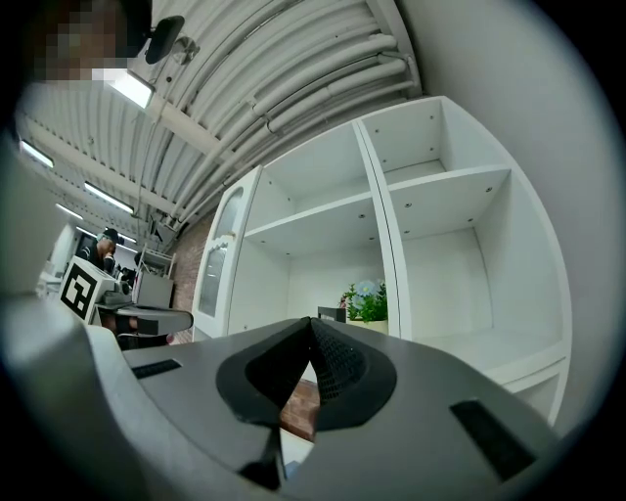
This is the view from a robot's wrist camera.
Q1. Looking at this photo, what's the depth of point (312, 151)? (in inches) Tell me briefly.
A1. 18.9 inches or so.

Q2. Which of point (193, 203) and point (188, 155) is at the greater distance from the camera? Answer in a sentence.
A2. It would be point (193, 203).

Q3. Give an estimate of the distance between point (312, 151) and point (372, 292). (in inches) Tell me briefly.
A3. ~19.7 inches

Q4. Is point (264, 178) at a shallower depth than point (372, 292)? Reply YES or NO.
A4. NO

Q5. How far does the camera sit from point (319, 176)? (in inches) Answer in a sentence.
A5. It's 23.1 inches away.

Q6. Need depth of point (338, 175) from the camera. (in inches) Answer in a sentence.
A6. The depth is 22.6 inches.

